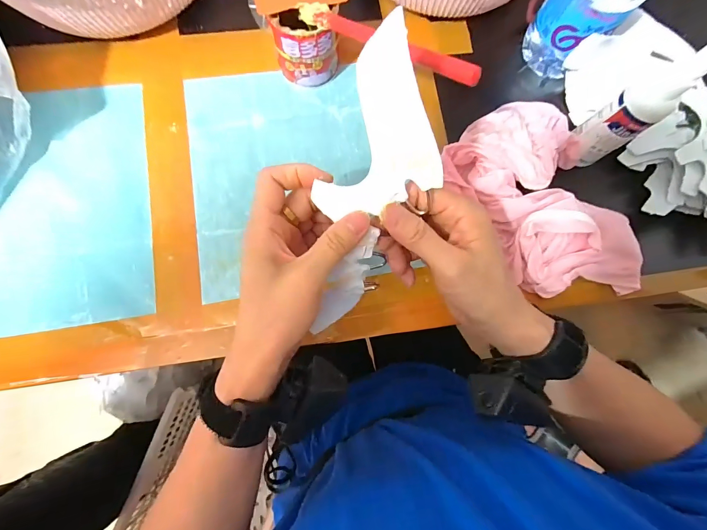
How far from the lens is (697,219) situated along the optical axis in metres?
0.338

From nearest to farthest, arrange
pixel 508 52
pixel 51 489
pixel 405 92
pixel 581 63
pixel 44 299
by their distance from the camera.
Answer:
1. pixel 405 92
2. pixel 44 299
3. pixel 581 63
4. pixel 508 52
5. pixel 51 489

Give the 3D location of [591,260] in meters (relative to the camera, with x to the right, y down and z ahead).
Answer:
(0.225, -0.004, 0.320)

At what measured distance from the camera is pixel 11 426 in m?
0.849

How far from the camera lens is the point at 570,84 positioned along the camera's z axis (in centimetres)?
35.3

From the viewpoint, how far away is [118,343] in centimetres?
30.7

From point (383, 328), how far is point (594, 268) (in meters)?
0.210

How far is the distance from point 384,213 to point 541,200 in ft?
0.582

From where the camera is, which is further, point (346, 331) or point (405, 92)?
point (346, 331)

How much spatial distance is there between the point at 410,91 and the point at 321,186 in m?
0.079

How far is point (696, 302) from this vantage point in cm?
73.3

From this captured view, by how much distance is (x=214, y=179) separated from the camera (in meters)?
0.338

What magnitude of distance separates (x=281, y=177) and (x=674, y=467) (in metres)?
0.344

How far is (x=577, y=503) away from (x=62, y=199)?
485 millimetres

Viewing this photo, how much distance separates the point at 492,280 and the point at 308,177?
0.140m

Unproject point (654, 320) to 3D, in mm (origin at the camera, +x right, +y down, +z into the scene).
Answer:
(941, 176, 1055)

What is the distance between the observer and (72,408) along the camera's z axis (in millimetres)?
955

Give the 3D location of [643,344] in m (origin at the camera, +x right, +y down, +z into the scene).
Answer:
(0.932, 0.256, 1.084)

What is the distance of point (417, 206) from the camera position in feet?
0.773

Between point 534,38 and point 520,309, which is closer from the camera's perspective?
point 520,309

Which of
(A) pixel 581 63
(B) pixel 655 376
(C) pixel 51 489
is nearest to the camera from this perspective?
(A) pixel 581 63

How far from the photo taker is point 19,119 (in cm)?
30.3

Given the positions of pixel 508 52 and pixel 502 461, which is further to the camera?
pixel 508 52
